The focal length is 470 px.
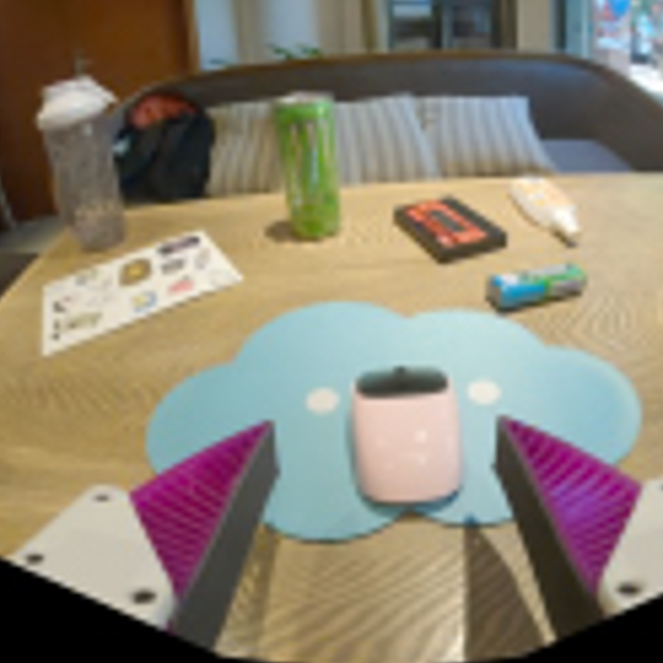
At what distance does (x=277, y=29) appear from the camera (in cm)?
231.7

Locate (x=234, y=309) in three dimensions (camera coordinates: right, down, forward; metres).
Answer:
(-0.086, -0.017, 0.414)

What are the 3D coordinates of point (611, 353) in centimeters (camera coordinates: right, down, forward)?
(20.7, 2.4, 30.9)

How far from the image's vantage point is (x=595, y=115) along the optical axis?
1.27 meters

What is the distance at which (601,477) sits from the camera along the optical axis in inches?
4.24

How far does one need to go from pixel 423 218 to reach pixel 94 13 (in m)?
3.06

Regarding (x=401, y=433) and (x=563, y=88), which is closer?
(x=401, y=433)

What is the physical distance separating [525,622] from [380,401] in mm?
146

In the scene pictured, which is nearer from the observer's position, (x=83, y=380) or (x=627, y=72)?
(x=83, y=380)

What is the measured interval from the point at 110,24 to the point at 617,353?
324.1 centimetres

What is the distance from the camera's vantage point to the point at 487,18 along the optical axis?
2.19m

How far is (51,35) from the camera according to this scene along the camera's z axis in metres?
2.25

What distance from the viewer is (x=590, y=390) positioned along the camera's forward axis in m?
0.28

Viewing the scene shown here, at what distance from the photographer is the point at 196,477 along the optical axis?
12.5 cm

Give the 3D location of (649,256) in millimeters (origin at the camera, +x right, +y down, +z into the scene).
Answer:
(328, -66, 405)

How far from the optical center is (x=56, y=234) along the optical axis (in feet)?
8.77

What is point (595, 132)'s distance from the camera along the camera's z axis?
1.28 meters

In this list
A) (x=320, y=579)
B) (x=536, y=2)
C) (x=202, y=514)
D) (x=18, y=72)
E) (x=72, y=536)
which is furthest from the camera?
(x=18, y=72)

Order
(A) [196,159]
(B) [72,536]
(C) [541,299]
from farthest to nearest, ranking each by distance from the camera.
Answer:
(A) [196,159] > (C) [541,299] > (B) [72,536]

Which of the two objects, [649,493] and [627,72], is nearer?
[649,493]

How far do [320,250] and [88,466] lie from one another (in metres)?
0.32

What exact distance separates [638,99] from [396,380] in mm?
1348

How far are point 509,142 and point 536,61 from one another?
42.4 cm
